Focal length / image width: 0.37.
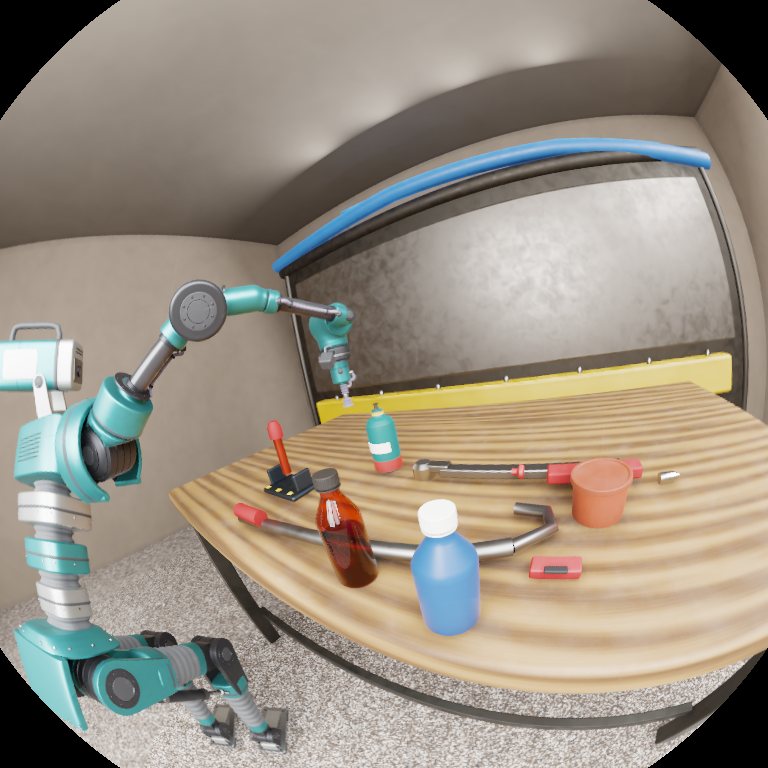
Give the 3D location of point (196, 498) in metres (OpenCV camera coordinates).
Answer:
(-0.525, 0.321, 0.619)

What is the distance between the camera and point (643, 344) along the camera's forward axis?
89.2 cm

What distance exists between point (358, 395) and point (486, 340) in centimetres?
89.7

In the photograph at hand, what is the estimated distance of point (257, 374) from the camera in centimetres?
264.0

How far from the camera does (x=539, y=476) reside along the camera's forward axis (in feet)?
1.414

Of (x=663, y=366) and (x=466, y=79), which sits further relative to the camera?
(x=466, y=79)

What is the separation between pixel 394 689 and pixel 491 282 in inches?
63.57

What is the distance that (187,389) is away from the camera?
2.004 metres

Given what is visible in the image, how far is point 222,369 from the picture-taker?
2314 millimetres

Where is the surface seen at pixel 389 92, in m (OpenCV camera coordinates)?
(0.032, -1.714, 1.011)

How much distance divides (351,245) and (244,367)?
64.29 inches

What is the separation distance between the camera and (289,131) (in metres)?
1.200

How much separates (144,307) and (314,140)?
73.11 inches

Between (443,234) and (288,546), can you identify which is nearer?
(288,546)

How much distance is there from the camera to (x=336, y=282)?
1734 millimetres

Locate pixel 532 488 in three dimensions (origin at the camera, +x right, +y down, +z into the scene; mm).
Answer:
(257, 181, 417)

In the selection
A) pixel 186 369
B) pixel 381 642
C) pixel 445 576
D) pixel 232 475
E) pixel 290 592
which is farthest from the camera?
pixel 186 369

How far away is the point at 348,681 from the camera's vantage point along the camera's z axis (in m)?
0.580

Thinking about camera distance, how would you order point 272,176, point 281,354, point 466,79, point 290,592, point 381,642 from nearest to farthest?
1. point 381,642
2. point 290,592
3. point 466,79
4. point 272,176
5. point 281,354

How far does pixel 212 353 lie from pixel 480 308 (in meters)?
2.255

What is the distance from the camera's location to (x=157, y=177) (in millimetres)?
1077

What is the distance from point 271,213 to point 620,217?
270.5cm
